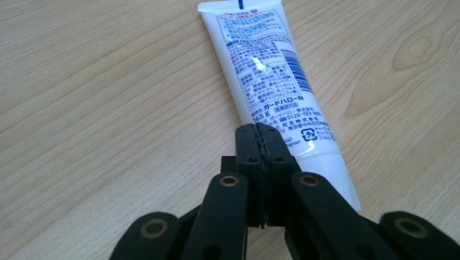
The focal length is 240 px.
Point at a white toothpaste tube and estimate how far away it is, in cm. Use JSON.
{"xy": [246, 24], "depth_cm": 15.8}
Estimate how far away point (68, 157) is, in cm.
13.2
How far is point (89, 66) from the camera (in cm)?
15.3
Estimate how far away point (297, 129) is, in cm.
11.2
